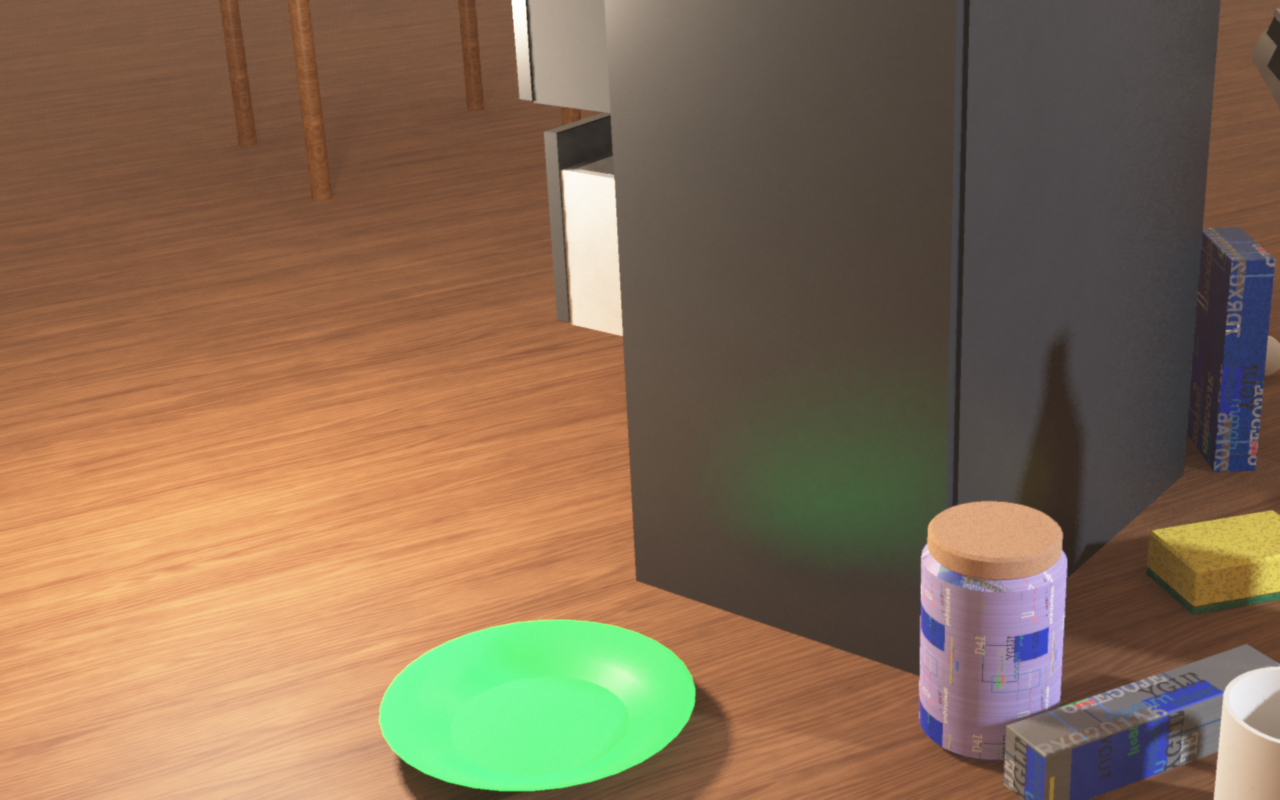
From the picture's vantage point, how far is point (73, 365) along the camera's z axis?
5.957 feet

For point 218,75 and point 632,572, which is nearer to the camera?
point 632,572

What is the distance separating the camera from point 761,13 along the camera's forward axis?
3.544 feet

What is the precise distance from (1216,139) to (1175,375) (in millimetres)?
1184

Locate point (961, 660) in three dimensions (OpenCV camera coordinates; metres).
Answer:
(0.194, 0.157, 1.053)

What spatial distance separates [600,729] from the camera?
3.694 feet

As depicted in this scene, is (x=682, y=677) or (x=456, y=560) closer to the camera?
(x=682, y=677)

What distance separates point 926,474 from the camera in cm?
111.6

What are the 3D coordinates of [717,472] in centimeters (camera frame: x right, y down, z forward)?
(5.5, 5.1, 123.0)

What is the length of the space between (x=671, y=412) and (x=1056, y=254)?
0.287 m

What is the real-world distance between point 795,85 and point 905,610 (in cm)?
35.5

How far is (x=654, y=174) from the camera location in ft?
3.862

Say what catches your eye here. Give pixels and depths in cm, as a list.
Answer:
- jar (989, 624): 103.6 cm
- box (1230, 348): 140.5 cm

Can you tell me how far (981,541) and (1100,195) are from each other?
0.968ft

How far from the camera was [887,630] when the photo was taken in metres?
1.180

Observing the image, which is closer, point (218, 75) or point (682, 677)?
point (682, 677)

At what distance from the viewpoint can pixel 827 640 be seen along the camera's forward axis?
3.992 ft

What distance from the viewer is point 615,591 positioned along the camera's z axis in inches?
51.40
